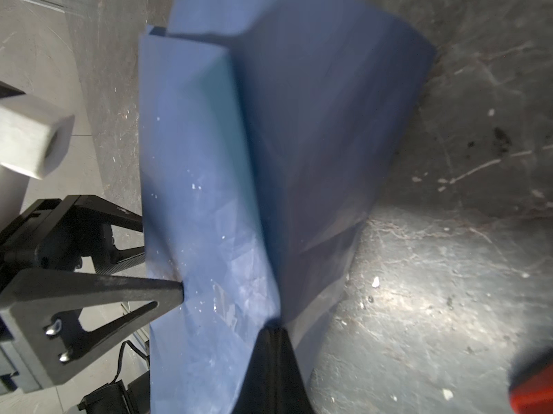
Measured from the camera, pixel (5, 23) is 492 mm away.
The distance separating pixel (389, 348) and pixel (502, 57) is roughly 145 mm.
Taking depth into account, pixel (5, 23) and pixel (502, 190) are 858 mm apart.
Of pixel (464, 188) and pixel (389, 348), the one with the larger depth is pixel (389, 348).
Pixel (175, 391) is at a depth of 168 mm.
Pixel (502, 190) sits 95 mm from the camera.
